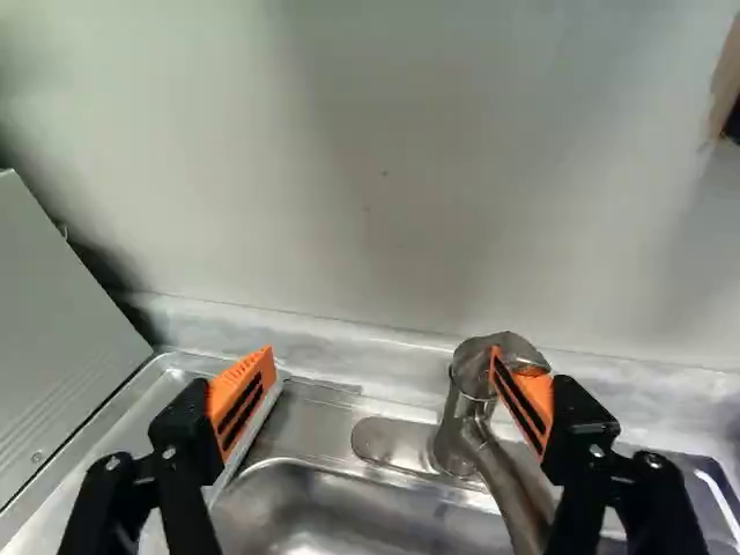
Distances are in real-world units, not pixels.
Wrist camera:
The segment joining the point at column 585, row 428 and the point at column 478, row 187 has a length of 20.1 cm.
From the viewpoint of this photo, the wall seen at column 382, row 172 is 25.6 cm away.
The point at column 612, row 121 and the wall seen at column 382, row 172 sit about 17.8 cm from each other.
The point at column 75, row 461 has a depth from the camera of 33.8 cm.
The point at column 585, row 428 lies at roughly 10.7 cm from the camera.
